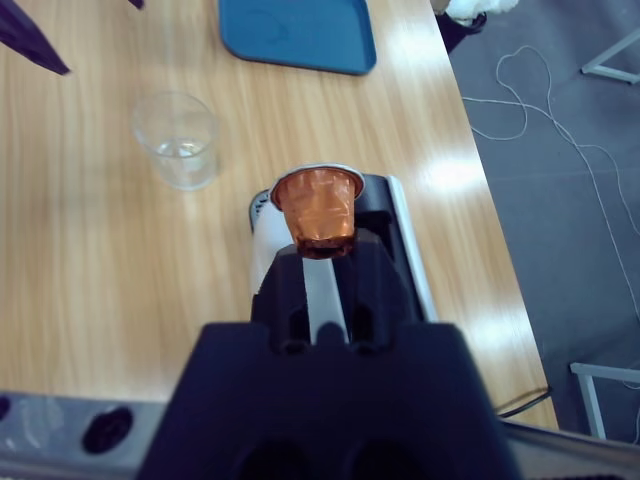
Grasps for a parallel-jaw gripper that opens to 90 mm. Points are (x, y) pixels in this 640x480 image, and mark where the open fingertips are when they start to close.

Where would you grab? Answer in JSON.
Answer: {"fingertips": [[130, 141], [218, 125]]}

